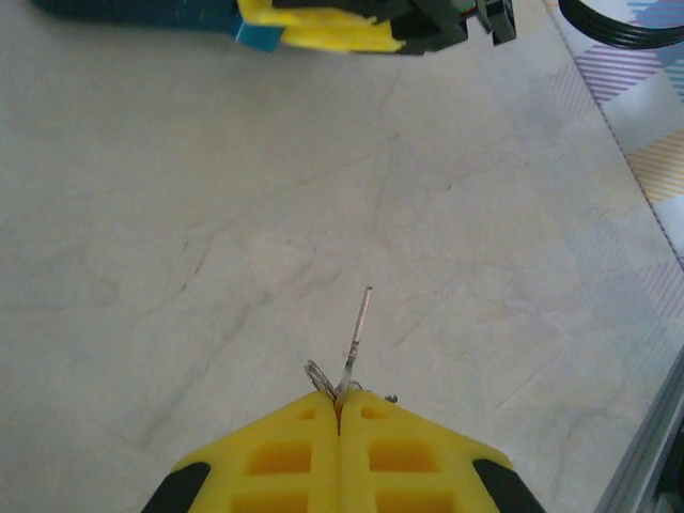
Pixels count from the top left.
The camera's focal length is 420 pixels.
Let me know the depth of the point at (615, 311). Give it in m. About 0.396 metres.
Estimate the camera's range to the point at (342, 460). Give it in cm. 6.4 centimetres, roughly.
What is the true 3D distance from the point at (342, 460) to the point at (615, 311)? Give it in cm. The distance is about 42.5 centimetres.
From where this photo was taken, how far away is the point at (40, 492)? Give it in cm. About 12.2 centimetres.
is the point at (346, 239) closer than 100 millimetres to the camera No
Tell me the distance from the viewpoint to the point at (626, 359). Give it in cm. Looks like 37.7 centimetres.
